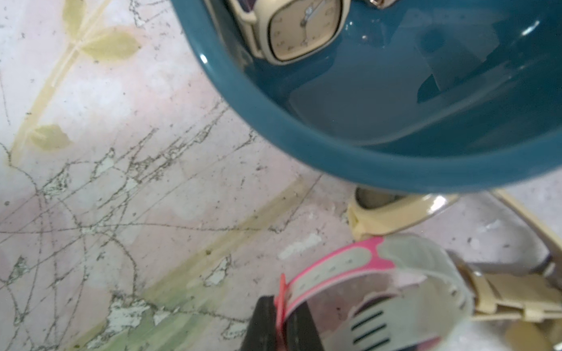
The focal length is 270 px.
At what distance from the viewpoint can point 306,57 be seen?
0.366ft

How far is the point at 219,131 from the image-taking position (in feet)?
0.386

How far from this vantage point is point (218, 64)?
5.0 cm

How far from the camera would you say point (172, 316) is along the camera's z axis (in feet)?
0.379

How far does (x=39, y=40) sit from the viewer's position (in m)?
0.128

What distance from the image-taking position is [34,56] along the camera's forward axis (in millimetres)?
128

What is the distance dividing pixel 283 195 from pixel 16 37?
151 millimetres

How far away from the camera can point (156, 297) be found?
0.116 metres

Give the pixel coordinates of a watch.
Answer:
(393,291)

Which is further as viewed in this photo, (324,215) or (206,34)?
(324,215)

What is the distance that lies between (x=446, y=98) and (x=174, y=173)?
0.378 ft

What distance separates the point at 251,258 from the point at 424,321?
64 mm

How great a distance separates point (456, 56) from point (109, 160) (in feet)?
0.501

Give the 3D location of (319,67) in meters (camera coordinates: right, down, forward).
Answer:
(0.016, -0.042, 0.111)

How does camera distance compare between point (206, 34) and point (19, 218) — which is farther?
point (19, 218)

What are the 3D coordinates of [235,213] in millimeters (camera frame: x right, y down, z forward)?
(-19, 15, 115)

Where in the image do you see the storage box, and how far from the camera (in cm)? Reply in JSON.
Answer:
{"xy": [359, 162], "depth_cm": 4.6}

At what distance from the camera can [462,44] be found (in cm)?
10.5

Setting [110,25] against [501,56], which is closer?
[501,56]
